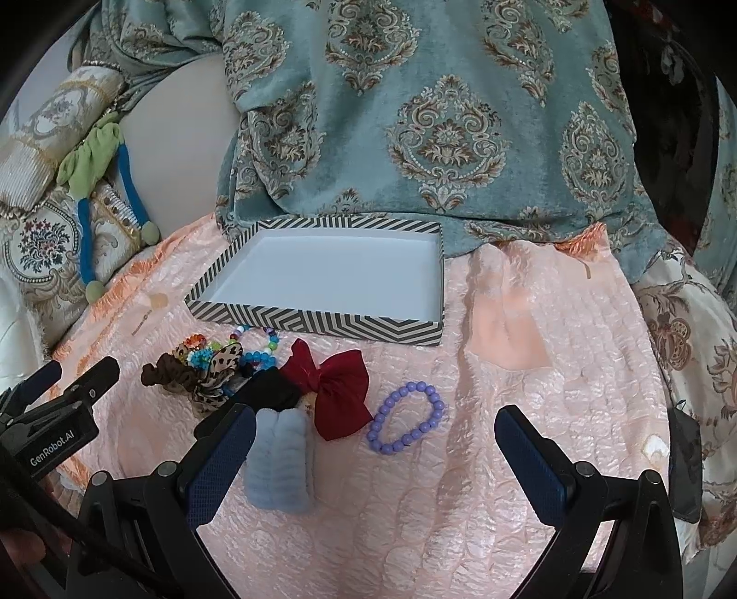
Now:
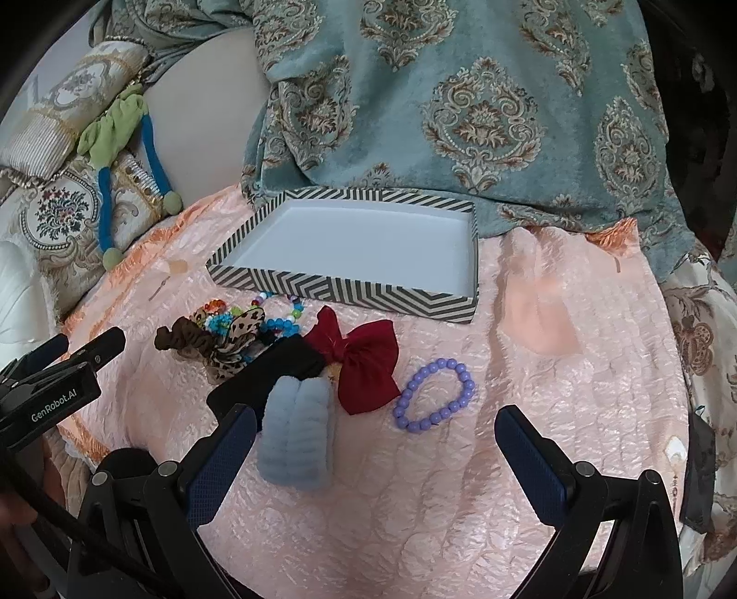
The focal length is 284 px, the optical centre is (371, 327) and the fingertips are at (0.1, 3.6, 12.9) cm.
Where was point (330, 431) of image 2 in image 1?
[308, 458]
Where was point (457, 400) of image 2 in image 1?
[427, 421]
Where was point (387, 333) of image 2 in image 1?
[357, 363]
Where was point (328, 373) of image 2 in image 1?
[305, 403]
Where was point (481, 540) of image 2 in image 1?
[459, 550]
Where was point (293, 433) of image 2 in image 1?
[275, 463]
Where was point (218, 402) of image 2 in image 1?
[205, 432]
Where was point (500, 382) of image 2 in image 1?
[468, 401]
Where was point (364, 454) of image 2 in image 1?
[342, 477]
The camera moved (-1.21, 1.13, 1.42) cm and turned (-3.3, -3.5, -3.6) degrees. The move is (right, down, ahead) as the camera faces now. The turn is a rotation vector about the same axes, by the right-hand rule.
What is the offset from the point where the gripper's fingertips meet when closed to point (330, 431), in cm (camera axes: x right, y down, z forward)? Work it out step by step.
In image 1: (308, 458)
Lens distortion: too large to triangulate
Estimated depth ≈ 19.0 cm
Right of the camera ≈ -2.9 cm
Down from the camera ≈ 7.4 cm
Offset = (right, down, depth) − fingertips = (-2.9, 7.4, 19.0) − (0.1, 3.6, 12.9) = (-3.0, 3.8, 6.1) cm
Between the fingers? no
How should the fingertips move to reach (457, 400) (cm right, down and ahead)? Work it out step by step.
In image 1: (427, 421)
Lens distortion: too large to triangulate
Estimated depth ≈ 21.9 cm
Right of the camera ≈ 7.0 cm
Down from the camera ≈ 6.0 cm
Offset = (right, down, depth) − fingertips = (7.0, 6.0, 21.9) − (0.1, 3.6, 12.9) = (6.9, 2.4, 9.0) cm
Between the fingers? no
